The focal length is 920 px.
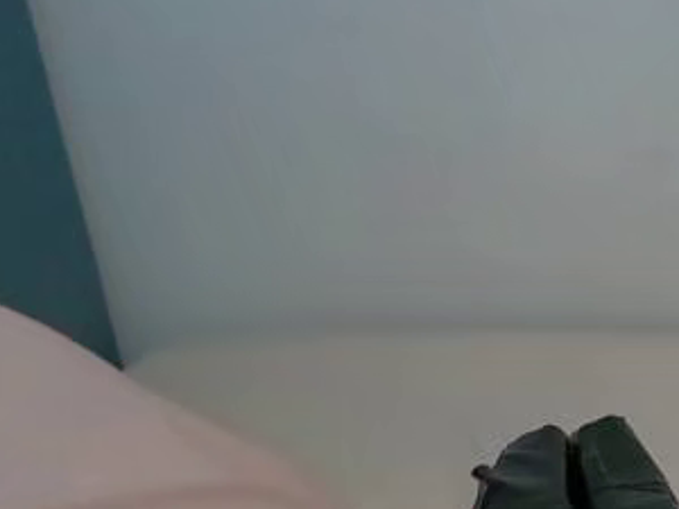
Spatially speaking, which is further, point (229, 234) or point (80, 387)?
point (229, 234)

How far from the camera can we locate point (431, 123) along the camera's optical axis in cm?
81.2

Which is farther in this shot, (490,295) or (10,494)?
(490,295)

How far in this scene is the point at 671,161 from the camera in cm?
78.1

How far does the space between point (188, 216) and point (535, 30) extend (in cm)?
34.9

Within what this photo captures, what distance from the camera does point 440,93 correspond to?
0.805m

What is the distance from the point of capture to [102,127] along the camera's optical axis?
867 mm

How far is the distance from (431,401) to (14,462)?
0.414 metres

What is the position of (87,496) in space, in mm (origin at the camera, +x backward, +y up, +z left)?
(-425, -109, 112)

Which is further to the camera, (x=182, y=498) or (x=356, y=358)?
(x=356, y=358)

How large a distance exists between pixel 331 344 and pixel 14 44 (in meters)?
0.369

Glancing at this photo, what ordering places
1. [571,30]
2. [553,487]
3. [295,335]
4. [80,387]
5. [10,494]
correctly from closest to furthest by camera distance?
[553,487]
[10,494]
[80,387]
[571,30]
[295,335]

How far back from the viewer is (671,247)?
0.806m

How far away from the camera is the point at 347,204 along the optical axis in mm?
846

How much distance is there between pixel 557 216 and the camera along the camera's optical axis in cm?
81.5

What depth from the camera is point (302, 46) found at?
0.820 metres

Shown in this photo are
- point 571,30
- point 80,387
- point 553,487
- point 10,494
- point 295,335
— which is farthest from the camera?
point 295,335

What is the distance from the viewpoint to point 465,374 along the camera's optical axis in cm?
81.3

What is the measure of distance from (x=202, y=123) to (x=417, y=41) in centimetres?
20.2

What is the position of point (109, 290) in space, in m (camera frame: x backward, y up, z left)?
(-0.909, -0.035, 0.213)

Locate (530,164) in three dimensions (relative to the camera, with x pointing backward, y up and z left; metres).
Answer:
(-0.806, 0.080, -0.168)

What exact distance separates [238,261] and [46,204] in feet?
0.552

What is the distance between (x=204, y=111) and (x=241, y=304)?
0.179 metres
